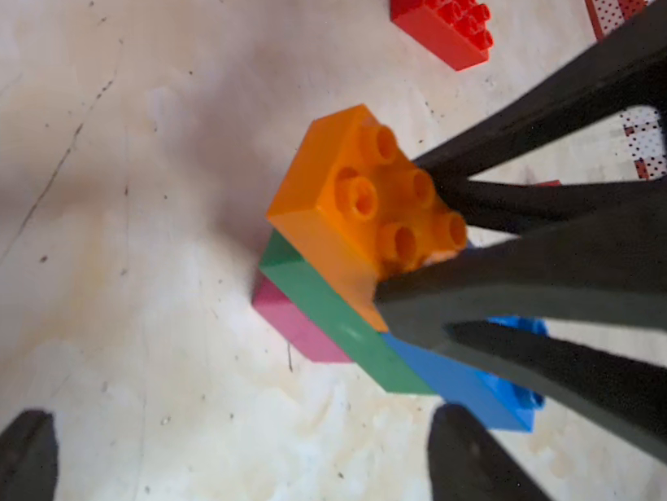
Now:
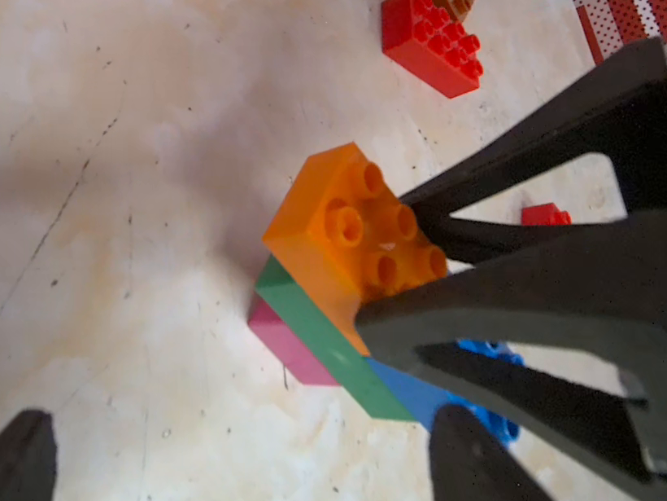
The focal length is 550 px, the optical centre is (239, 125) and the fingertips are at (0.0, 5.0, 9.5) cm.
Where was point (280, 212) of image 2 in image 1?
[285, 183]
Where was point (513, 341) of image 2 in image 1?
[568, 319]
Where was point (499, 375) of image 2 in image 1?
[541, 353]
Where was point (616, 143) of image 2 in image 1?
[665, 97]
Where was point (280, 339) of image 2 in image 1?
[286, 317]
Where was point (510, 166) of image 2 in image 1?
[543, 123]
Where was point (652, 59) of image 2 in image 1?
out of view
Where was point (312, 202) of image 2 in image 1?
[321, 172]
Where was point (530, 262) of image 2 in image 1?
[594, 233]
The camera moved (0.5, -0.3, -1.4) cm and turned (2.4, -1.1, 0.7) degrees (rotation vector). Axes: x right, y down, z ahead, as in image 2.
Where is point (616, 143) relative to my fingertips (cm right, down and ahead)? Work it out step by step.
Match in image 1: (665, 97)
Lens distortion: small
Without the rotation = (665, 97) rotated by (-2.4, 1.1, -0.7) degrees = (681, 114)
Parallax in x = 681 − 616 = 65 px
Pixels from centre = 681 − 239 = 442 px
Depth = (focal length × move right − pixels from centre × move ahead) / parallax = (550 × 0.5 − 442 × (-1.4)) / 65 = (275 − (-618.8)) / 65 = 893.8 / 65 = 13.8 cm
Right of the camera = (x − centre x) × depth / focal length = (616 − 239) × 13.8 / 550 = 9.5 cm
Down from the camera = (y − centre y) × depth / focal length = (143 − 125) × 13.8 / 550 = 0.5 cm
From the fingertips = (right, down, depth) − fingertips = (9.5, 0.5, 13.8) − (0.0, 5.0, 9.5) = (9.5, -4.5, 4.3) cm
Between the fingers? no
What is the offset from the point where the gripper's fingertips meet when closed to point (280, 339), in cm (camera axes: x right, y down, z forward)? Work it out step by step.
Match in image 1: (286, 317)
Lens distortion: small
Without the rotation = (286, 317) rotated by (-2.4, 1.1, -0.7) degrees = (300, 343)
Parallax in x = 300 − 280 = 20 px
Pixels from centre = 300 − 239 = 61 px
Depth = (focal length × move right − pixels from centre × move ahead) / parallax = (550 × 0.5 − 61 × (-1.4)) / 20 = (275 − (-85.4)) / 20 = 360.4 / 20 = 18.0 cm
Right of the camera ≈ 1.3 cm
Down from the camera ≈ 6.6 cm
From the fingertips = (right, down, depth) − fingertips = (1.3, 6.6, 18.0) − (0.0, 5.0, 9.5) = (1.3, 1.6, 8.5) cm
Between the fingers? no
